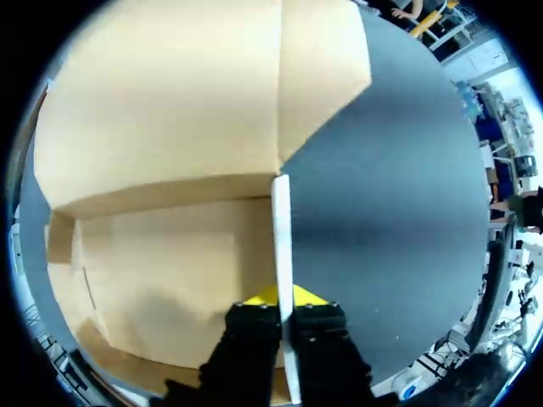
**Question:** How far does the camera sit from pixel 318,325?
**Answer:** 0.064 m

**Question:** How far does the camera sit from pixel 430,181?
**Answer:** 0.138 m

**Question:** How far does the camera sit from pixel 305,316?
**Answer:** 0.068 m

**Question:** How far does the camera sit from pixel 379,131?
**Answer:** 0.125 m

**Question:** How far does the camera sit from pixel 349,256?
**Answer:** 0.119 m

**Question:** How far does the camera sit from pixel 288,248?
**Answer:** 0.074 m

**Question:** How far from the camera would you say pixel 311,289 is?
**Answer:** 0.114 m

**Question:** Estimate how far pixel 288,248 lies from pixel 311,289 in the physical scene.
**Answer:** 0.057 m

